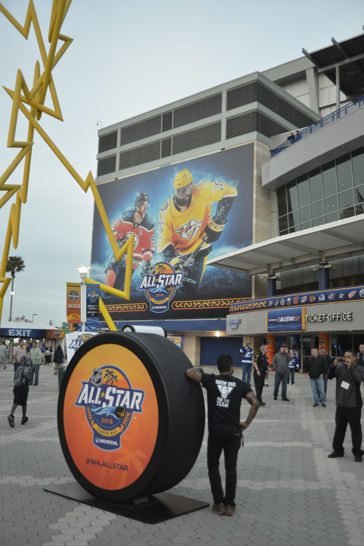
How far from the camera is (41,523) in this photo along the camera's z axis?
445cm

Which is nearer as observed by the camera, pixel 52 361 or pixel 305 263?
pixel 305 263

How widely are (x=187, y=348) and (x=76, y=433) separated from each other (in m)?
33.9

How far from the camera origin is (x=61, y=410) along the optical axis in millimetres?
5785

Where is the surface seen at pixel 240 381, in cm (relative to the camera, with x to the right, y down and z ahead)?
(66, 121, 504)

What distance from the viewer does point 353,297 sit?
24.7 m

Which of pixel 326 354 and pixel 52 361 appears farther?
pixel 52 361

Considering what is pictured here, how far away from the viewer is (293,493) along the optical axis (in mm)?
5586

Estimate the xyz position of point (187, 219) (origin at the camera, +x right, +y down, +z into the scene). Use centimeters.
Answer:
(51, -457, 3856)

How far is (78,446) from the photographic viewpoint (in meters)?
5.48

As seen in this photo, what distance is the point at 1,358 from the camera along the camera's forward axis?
98.7ft

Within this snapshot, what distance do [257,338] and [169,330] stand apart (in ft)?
26.1

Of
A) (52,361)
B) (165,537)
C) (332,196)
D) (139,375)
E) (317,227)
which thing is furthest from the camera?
(52,361)

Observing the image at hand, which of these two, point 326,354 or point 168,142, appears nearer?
point 326,354

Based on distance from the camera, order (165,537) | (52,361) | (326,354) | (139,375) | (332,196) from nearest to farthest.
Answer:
1. (165,537)
2. (139,375)
3. (326,354)
4. (332,196)
5. (52,361)

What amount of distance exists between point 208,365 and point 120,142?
82.6ft

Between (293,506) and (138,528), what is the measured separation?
1834 mm

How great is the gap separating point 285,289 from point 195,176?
12.5 meters

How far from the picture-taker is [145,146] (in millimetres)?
44875

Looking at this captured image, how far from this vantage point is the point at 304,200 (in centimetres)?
3347

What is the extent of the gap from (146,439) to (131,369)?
781mm

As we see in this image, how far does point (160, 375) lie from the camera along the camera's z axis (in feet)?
16.2

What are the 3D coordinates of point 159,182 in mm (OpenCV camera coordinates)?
(-2079, -8365, 41719)
